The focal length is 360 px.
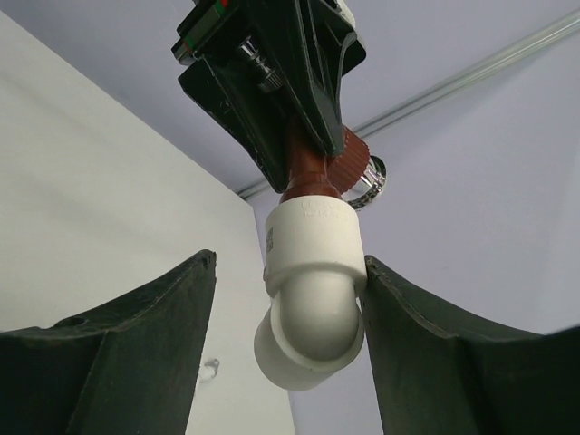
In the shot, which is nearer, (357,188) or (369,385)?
(357,188)

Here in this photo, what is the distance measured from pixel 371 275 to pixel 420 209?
659mm

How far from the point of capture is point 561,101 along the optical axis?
0.688m

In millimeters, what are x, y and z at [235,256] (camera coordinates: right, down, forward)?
(-119, 82, 754)

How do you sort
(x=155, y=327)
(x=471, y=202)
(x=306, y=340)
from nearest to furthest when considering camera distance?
1. (x=155, y=327)
2. (x=306, y=340)
3. (x=471, y=202)

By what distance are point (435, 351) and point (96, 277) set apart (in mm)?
447

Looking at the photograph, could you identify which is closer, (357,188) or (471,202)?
(357,188)

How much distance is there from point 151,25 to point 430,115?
1.996 ft

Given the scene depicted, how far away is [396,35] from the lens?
69.9 cm

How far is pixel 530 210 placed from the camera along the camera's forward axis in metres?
0.637

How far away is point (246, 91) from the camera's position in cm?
17.3

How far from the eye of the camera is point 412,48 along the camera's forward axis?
731 mm

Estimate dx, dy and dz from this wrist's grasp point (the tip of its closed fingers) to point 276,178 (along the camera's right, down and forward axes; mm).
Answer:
(-4, -36, 20)

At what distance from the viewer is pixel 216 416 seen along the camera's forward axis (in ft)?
1.648

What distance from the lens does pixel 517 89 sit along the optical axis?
0.742 m

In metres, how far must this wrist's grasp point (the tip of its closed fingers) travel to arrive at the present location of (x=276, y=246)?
0.024

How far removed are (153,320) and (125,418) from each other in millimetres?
21

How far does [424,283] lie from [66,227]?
591mm

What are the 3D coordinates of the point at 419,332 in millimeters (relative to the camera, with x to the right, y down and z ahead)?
(28, 26, 78)

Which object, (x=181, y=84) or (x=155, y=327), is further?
(x=181, y=84)

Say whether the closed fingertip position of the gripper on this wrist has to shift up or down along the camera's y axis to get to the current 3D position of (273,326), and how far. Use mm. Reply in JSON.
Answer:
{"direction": "down", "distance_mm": 18}

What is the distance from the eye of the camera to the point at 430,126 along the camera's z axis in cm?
80.5

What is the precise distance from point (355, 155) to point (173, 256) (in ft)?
1.503

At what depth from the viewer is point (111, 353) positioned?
0.213ft

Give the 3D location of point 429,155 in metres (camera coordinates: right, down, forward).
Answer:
(0.303, -0.136, 0.778)

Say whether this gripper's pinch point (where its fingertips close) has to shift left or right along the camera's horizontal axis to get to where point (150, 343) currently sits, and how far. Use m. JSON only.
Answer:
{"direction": "left", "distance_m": 0.030}

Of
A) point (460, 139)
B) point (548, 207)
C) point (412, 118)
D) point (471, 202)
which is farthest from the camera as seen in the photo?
point (412, 118)
